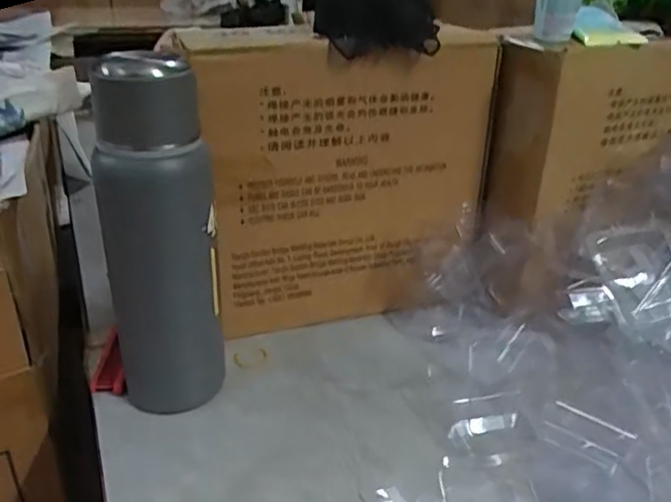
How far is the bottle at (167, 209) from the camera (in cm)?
46.0
